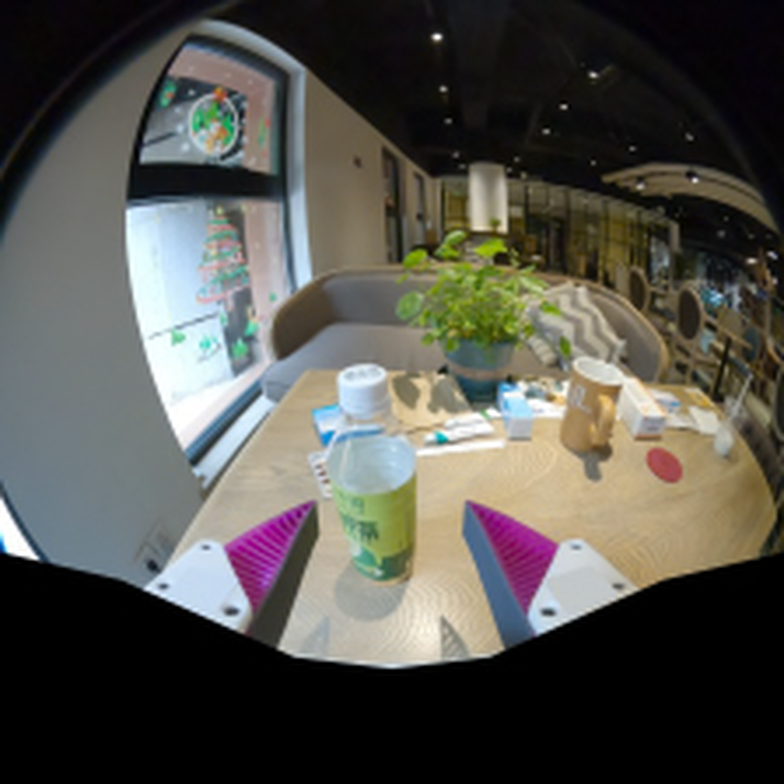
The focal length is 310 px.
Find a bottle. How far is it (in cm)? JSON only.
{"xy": [372, 463], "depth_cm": 18.5}
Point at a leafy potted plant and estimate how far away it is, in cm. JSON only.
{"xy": [477, 313], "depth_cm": 47.6}
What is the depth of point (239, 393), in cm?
132.8
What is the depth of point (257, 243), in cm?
131.6
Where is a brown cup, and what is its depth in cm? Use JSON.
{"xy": [593, 386], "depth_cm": 35.7}
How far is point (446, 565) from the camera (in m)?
0.277
